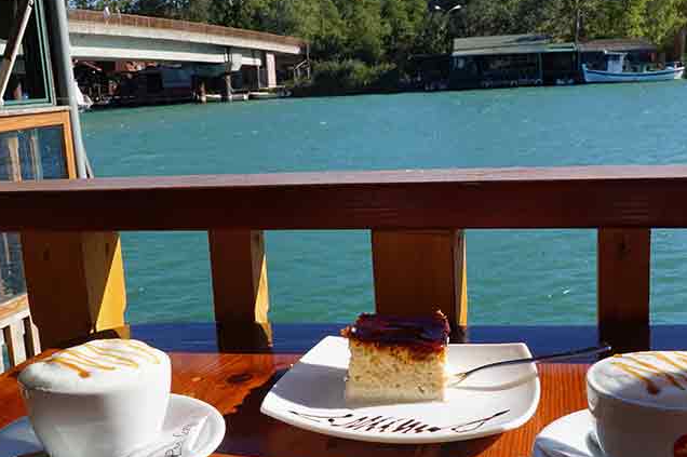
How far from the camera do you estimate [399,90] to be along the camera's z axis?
185 ft

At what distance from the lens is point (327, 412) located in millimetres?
952

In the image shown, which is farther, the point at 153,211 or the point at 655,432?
the point at 153,211

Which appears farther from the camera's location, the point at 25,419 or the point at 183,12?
the point at 183,12

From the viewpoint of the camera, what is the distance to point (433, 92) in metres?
55.2

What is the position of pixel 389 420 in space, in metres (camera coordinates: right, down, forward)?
(0.05, 0.20, 0.92)

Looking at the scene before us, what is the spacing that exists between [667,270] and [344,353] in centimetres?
1116

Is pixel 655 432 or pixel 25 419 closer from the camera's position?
pixel 655 432

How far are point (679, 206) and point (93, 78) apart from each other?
45.4 m

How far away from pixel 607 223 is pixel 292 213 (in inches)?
18.5

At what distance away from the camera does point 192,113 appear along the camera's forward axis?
43586 mm

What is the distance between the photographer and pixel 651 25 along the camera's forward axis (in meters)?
59.2

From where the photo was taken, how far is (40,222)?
1.45 metres

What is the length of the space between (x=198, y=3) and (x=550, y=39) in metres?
24.4

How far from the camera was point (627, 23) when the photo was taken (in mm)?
58986

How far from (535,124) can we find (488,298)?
2250 centimetres

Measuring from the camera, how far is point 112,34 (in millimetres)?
17438

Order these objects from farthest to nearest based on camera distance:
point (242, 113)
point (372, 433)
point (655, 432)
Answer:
1. point (242, 113)
2. point (372, 433)
3. point (655, 432)

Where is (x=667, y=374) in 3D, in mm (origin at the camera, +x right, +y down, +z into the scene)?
(260, 117, 691)

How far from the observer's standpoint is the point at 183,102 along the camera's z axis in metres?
48.9

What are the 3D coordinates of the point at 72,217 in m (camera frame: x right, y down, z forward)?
(-0.44, -0.02, 1.44)

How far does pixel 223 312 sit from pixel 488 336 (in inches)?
18.1

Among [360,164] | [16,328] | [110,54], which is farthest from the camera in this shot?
[360,164]
